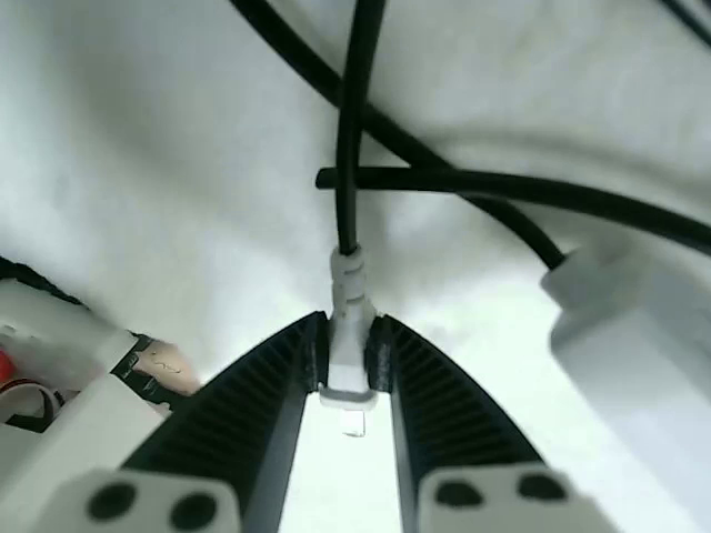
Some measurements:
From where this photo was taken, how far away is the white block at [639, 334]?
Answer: 8.4 cm
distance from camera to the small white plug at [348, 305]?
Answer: 12.0 cm
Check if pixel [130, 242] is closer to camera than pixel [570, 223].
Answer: no
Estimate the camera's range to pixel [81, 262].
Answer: 16.1 cm
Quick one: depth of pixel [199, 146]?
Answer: 11.9 cm
